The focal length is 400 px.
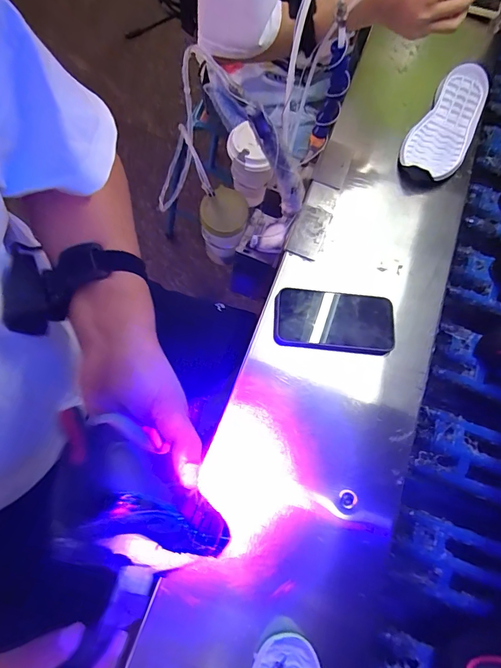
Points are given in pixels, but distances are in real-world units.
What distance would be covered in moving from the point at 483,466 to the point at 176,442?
491 millimetres

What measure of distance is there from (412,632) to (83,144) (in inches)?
24.86

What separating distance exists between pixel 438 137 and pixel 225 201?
0.388 metres

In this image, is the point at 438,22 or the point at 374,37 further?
the point at 374,37

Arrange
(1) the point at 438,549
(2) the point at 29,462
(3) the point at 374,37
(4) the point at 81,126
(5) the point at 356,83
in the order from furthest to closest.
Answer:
1. (5) the point at 356,83
2. (3) the point at 374,37
3. (1) the point at 438,549
4. (2) the point at 29,462
5. (4) the point at 81,126

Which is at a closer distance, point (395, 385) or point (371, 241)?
point (395, 385)

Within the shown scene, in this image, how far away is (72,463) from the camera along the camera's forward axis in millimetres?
205

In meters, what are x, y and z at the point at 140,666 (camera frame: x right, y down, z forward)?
(-0.214, 0.644, 0.764)

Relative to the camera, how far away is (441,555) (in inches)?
19.85

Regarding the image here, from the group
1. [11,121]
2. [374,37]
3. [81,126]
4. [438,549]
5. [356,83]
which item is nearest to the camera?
[11,121]

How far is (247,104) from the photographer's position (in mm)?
474

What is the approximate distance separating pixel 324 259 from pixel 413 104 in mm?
768

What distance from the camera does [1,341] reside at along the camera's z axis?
31.1cm

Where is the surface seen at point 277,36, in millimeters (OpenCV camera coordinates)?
(38, -428, 570)

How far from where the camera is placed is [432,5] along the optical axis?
1.648 feet

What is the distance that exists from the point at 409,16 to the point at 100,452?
0.639 m

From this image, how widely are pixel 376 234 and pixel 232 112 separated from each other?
1.363 ft

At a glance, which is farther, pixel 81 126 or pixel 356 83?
pixel 356 83

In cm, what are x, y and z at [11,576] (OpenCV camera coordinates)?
(-25.3, 25.7, 41.8)

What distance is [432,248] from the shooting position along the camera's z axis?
0.608 metres

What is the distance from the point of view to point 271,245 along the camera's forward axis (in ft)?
2.004

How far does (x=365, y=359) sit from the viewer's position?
755 millimetres

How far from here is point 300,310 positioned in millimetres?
541
